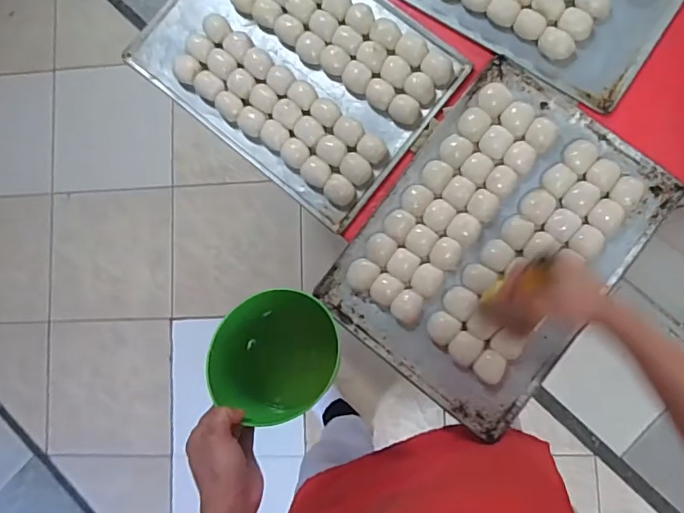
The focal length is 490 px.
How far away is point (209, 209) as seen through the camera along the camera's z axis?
1526 mm

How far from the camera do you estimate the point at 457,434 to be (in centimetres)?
72.7

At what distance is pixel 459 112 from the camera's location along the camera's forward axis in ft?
2.314

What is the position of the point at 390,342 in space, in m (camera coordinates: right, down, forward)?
(0.071, 0.125, 0.720)

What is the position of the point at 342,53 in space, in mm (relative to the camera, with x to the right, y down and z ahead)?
(1, -307, 742)

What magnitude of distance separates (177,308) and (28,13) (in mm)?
1055

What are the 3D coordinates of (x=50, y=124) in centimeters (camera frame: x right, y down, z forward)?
(-91.3, -41.9, 163.2)

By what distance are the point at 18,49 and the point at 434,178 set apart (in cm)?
159.3

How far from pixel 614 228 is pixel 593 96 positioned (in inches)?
7.75

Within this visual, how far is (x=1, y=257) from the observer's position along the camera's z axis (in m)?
1.611

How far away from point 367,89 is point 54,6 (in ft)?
4.607

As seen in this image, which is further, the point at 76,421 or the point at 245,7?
the point at 76,421

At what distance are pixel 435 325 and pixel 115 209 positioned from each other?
1222 millimetres

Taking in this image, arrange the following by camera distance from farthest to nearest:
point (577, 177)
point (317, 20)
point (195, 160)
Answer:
point (195, 160)
point (317, 20)
point (577, 177)

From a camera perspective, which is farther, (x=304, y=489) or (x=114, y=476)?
(x=114, y=476)

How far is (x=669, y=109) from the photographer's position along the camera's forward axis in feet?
2.215

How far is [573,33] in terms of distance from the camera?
0.677 meters

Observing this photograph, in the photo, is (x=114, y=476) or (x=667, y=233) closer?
(x=667, y=233)

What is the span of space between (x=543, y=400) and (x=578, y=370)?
0.427 feet

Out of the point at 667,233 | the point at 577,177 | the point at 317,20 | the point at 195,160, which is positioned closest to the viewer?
the point at 577,177

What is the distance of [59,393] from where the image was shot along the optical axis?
1.600 metres

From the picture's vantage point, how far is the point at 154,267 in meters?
1.556

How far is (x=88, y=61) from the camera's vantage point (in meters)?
1.642
